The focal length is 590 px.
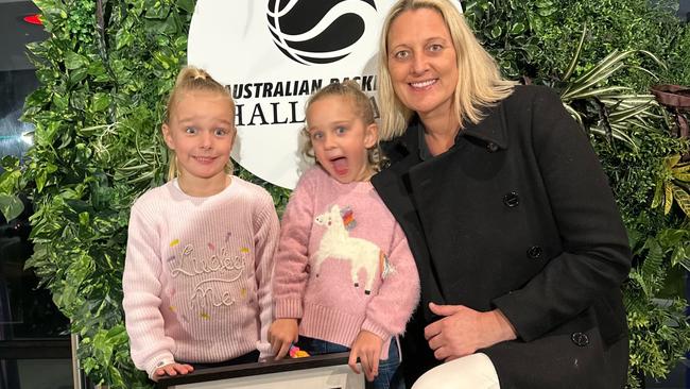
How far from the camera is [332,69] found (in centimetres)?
196

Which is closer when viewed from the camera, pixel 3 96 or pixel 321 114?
pixel 321 114

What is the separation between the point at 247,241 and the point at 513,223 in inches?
27.5

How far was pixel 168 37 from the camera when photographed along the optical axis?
1994 millimetres

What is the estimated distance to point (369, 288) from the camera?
5.09 feet

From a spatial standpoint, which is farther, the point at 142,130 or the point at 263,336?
the point at 142,130

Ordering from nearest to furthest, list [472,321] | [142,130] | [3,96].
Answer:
[472,321] → [142,130] → [3,96]

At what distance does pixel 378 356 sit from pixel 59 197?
1.26m

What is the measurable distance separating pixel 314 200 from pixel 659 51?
4.60ft

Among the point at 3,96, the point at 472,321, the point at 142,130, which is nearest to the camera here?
the point at 472,321

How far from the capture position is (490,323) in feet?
4.69

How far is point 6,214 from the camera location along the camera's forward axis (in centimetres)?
208

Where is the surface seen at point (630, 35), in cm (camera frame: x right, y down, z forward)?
(96, -53, 199)

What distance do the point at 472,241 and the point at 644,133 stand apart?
907 mm

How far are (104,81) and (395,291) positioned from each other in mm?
1240

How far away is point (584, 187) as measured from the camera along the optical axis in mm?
1362

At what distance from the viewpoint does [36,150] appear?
203cm

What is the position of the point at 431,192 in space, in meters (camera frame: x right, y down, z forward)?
(0.23, 0.00, 1.55)

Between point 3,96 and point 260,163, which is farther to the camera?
point 3,96

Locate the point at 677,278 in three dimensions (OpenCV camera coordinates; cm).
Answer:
(120, 30, 212)

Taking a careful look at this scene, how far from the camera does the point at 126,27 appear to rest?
6.55 feet

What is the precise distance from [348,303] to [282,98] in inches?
30.1

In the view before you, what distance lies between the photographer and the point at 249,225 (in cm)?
162
